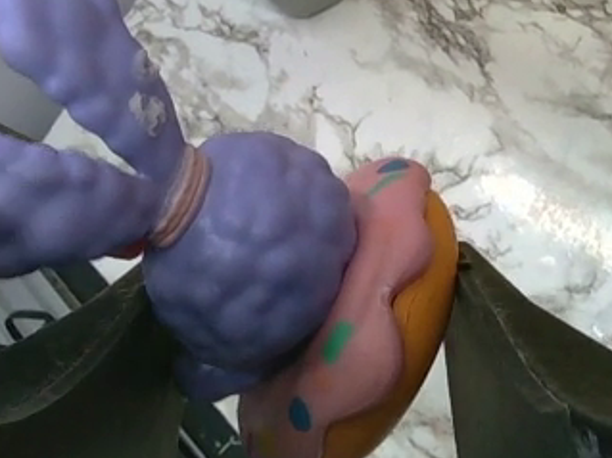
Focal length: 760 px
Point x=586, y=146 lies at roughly 431 millimetres from the camera.
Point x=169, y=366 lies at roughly 129 millimetres from the camera.
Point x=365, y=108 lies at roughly 525 millimetres from the camera.
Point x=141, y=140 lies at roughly 98 millimetres from the camera.
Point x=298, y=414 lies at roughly 121 millimetres from the camera.
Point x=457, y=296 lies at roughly 127 millimetres from the camera.
